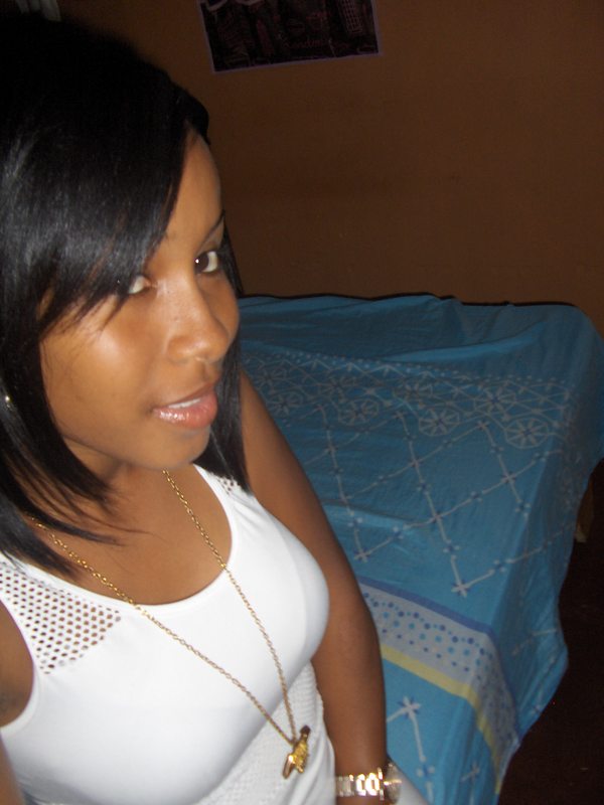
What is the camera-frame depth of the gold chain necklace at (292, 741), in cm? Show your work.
Edges: (38, 523), (289, 777)
Actual size parallel to the image plane ≈ 27.1 cm
Size in the image = sqrt((289 - 38)^2 + (777 - 523)^2) = 357 px
Focal length ≈ 810 px
Depth = focal length * actual size / size in the image = 810 * 27.1 / 357 = 61.5 cm
